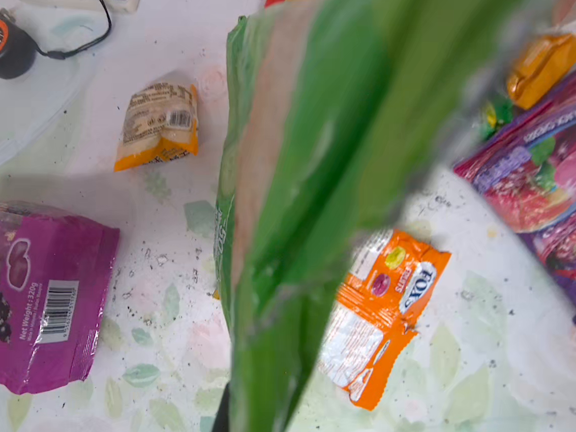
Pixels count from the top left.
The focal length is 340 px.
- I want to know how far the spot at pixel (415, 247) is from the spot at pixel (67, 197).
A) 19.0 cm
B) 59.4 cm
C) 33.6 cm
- C
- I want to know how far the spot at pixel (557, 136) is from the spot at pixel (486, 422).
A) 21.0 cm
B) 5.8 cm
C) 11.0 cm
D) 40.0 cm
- A
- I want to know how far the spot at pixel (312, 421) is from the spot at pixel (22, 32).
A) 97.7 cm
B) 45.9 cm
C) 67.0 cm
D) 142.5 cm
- B
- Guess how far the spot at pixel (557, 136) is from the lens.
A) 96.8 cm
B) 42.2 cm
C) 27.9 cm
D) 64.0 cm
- C
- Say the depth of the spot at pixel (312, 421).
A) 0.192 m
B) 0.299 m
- B
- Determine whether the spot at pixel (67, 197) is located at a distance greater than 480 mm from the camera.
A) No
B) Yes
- A
